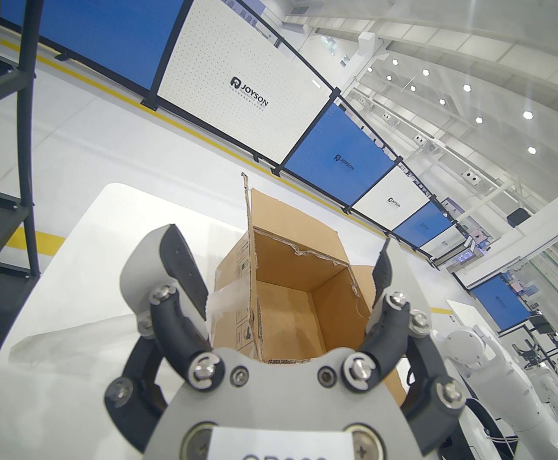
How far is the box near (301,296) from me, looking through this camera? Tell me briefly.
It's about 59 centimetres away.
Tell me the distance from the viewpoint to the point at (126,120). Tell me briefly.
156 centimetres from the camera.
Distance of the point at (398,184) from the lens? Tell me briefly.
Close to 299 centimetres.
Would you say the point at (358,15) or the point at (82,270) is farther from the camera? Tell me briefly.
The point at (358,15) is the more distant one.
Say the depth of the point at (442,191). Tell me briefly.
Roughly 532 centimetres from the viewpoint.
